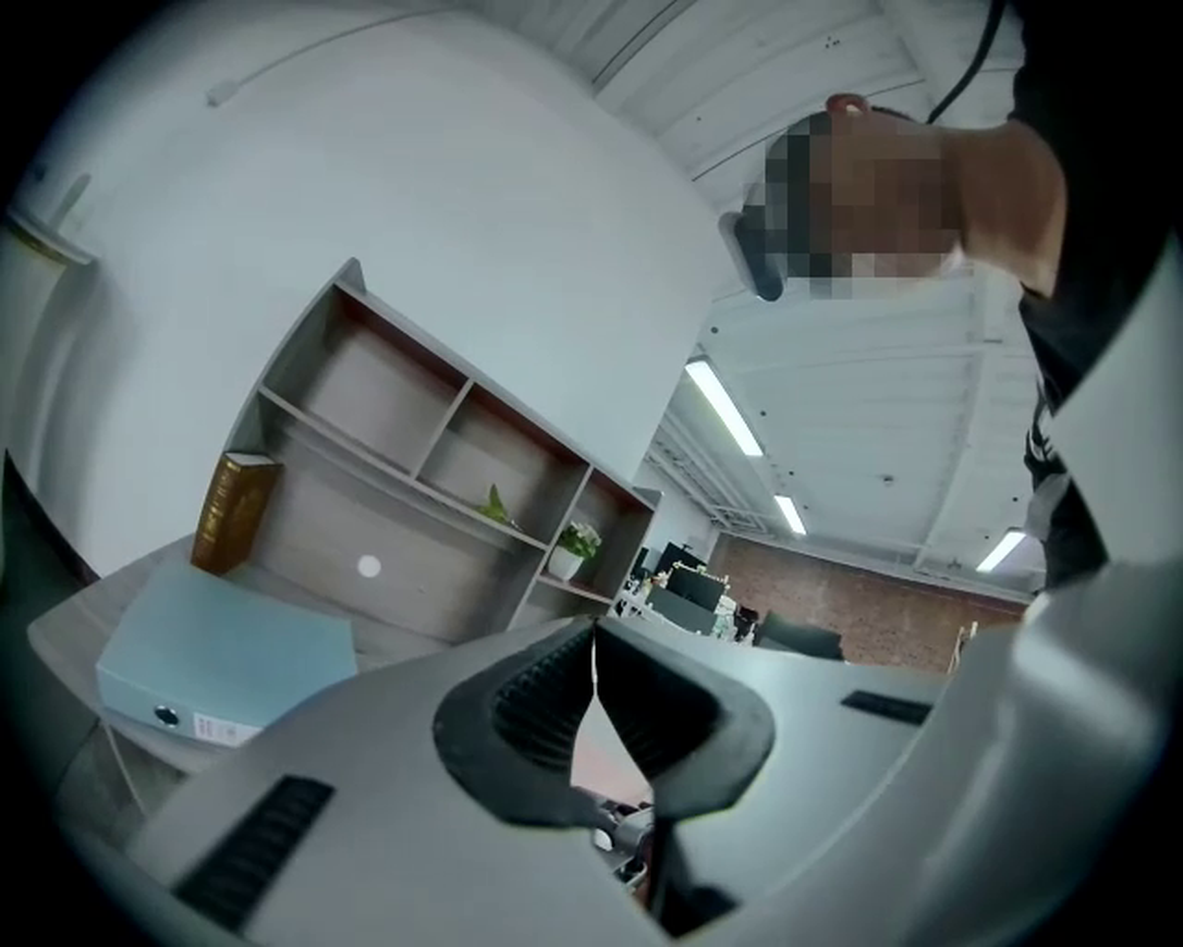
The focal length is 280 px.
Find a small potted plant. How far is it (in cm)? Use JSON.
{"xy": [581, 541], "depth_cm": 64.7}
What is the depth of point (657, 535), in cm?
475.6
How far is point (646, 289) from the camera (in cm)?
83.7
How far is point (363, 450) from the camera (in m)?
0.384
